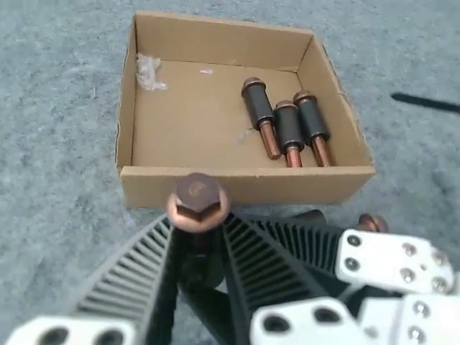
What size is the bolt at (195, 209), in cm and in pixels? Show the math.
Actual span ≈ 1.9 cm
Edge pixels: (184, 230), (213, 179)
Apparent span = √((213 − 184)² + (230 − 179)²) = 59 px
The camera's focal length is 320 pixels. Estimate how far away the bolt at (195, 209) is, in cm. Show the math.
Distance from the camera = focal length × actual span ÷ apparent span = 320 × 1.9 ÷ 59 = 10.3 cm
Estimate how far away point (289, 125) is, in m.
0.24
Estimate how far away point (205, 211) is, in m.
0.10
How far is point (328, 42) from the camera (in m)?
0.35
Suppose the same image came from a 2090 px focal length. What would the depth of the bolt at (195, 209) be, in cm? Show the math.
Distance from the camera = focal length × actual span ÷ apparent span = 2090 × 1.9 ÷ 59 = 67.3 cm
